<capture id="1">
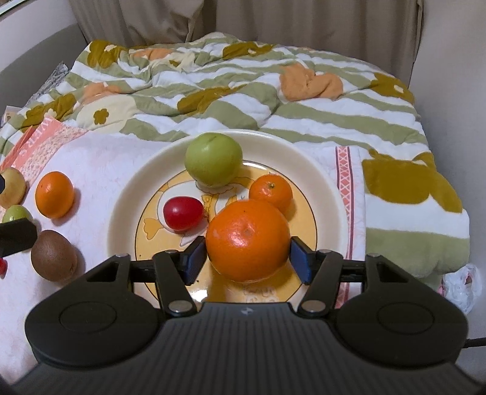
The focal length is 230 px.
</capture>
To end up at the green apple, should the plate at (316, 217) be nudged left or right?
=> Left
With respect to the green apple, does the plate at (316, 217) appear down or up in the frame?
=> Down
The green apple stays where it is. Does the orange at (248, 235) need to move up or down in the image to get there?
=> Up
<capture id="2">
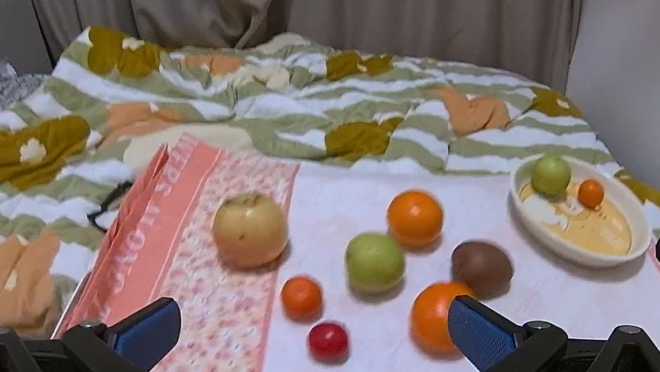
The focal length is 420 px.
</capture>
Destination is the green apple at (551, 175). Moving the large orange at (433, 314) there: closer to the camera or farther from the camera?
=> Farther
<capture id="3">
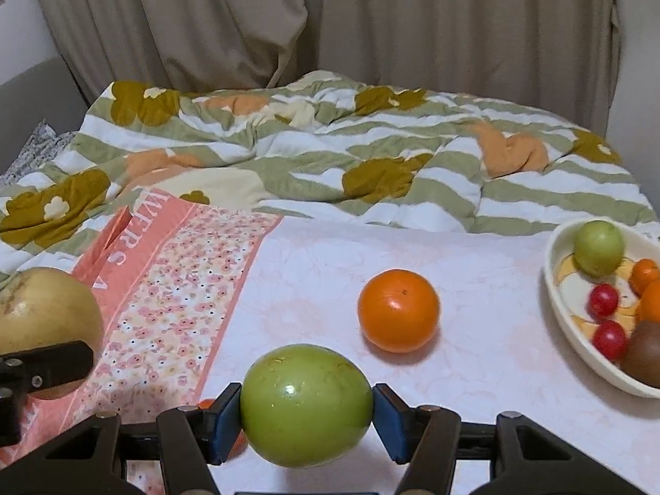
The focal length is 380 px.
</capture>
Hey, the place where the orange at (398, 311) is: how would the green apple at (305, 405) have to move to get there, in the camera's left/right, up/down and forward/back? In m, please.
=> Right: 0.060 m; up: 0.027 m; forward: 0.122 m
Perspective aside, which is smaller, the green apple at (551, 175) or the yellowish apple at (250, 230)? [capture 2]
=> The green apple
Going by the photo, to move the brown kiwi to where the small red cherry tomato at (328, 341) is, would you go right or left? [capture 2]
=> Left
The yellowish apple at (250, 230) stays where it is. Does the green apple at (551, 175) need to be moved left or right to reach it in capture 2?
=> Left
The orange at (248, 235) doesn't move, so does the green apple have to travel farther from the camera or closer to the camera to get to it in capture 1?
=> Closer
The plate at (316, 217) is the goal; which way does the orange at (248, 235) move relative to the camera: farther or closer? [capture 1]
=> Farther
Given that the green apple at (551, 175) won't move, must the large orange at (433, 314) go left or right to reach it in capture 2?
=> Right
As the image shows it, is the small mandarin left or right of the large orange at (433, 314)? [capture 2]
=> Right
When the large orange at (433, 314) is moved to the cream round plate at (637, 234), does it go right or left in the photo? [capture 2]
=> Right
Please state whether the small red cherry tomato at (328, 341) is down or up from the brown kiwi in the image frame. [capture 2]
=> Down
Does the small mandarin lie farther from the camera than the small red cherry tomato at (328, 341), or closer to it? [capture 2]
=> Farther
